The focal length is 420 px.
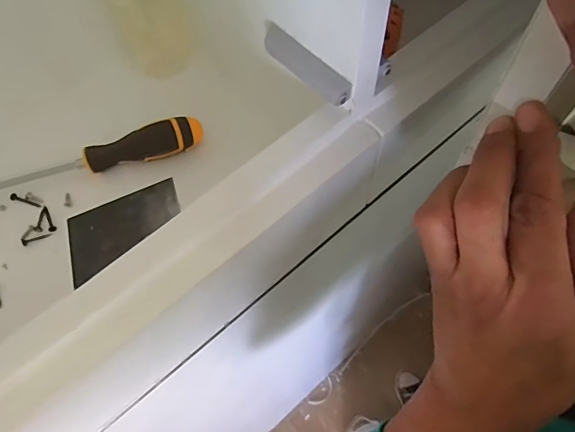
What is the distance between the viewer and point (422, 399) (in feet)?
0.861

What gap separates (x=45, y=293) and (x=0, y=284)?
0.042 m

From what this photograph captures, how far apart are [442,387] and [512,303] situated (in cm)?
8.2

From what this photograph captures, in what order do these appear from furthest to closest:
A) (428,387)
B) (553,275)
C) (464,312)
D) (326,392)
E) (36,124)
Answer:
(326,392) → (36,124) → (428,387) → (464,312) → (553,275)

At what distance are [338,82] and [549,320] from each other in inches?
6.96

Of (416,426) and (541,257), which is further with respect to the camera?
(416,426)

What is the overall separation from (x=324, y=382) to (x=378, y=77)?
4.281 ft

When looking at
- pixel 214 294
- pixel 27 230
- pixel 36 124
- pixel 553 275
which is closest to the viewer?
pixel 553 275

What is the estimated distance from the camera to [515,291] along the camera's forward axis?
0.638ft

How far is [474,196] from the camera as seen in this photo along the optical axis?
186mm

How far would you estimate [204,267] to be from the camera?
26.3 centimetres

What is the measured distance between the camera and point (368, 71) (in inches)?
10.40

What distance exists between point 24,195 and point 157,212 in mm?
128

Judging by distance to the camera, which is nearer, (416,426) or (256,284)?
(416,426)

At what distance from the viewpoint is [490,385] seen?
0.219m

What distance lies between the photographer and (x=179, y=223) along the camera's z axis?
261 mm

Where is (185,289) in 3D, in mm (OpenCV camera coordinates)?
(-63, 45, 262)

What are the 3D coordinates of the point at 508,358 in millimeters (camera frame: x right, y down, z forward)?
(110, 70, 209)

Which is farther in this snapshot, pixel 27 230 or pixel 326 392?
pixel 326 392

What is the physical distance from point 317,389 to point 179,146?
122.1cm

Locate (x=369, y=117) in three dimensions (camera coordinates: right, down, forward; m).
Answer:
(0.059, -0.070, 0.300)

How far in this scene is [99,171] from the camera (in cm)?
38.7

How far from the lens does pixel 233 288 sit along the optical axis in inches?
13.22
